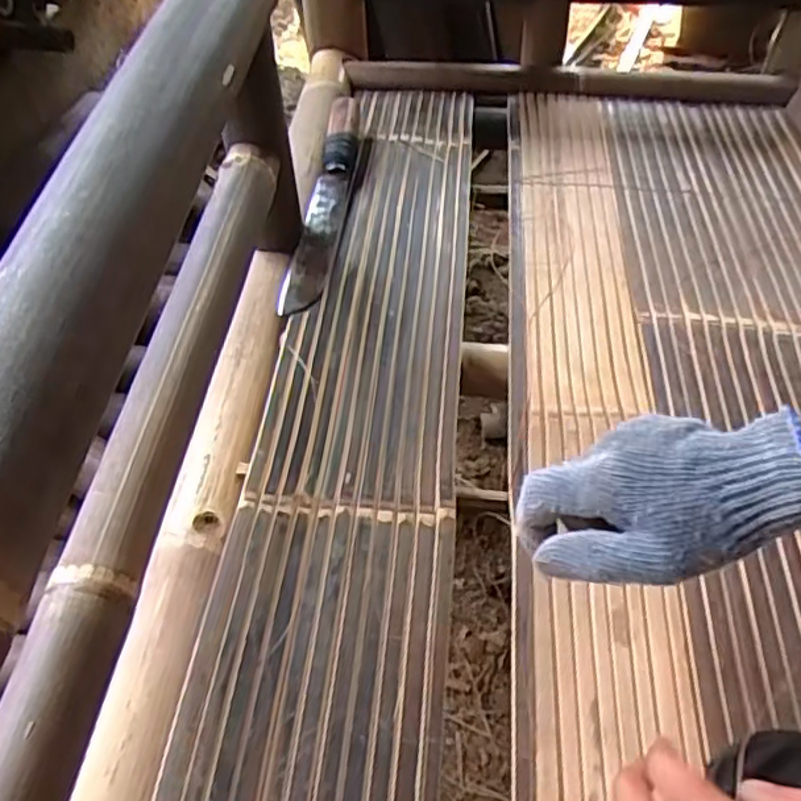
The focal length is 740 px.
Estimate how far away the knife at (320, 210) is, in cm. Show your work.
Edges: (353, 97), (292, 315)
Real span across the line of sight ~ 24.0 cm
Span in the image = sqrt((353 - 292)**2 + (315 - 97)**2) = 226 px
Depth = focal length * real span / span in the image = 740 * 24.0 / 226 = 78.6 cm
